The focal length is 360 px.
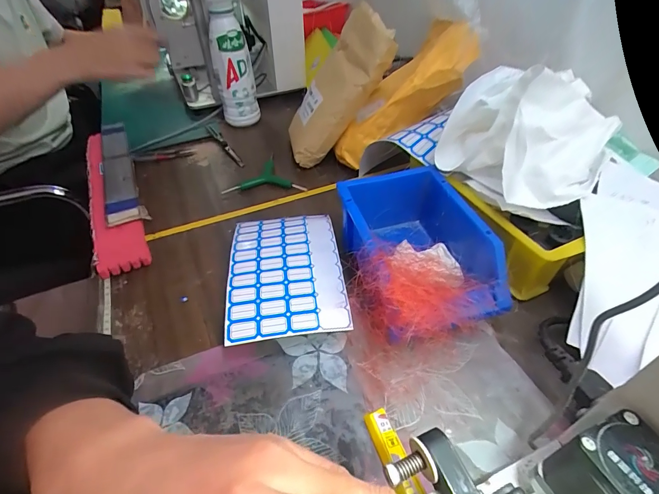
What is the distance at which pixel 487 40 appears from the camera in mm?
466

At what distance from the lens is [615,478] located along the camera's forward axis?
0.172m

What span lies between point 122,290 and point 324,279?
0.767 ft

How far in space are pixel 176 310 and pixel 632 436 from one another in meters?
0.383

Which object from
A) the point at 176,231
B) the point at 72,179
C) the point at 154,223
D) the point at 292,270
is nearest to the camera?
the point at 292,270

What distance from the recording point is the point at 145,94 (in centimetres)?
80.0

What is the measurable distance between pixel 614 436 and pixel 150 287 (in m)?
0.423

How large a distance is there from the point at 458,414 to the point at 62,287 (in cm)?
84.4

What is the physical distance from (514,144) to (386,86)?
1.154 feet

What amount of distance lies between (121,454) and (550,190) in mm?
398

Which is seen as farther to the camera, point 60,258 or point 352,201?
point 60,258

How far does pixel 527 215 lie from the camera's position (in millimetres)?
355

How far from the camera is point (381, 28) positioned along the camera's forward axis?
0.465 metres

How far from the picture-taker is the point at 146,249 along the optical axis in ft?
1.447

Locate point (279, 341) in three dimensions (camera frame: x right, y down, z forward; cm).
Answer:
(-4.9, 9.1, 34.8)

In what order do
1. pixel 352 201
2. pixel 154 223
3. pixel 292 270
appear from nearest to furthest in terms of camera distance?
1. pixel 292 270
2. pixel 352 201
3. pixel 154 223

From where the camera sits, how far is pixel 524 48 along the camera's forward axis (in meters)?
0.454

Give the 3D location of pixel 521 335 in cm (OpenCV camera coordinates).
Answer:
(18.9, 8.7, 35.6)

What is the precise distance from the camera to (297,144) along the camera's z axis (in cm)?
56.0

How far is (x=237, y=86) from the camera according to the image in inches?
25.40

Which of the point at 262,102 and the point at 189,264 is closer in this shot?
the point at 189,264

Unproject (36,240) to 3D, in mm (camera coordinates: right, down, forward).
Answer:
(-569, -13, 701)

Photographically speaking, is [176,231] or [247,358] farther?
[176,231]
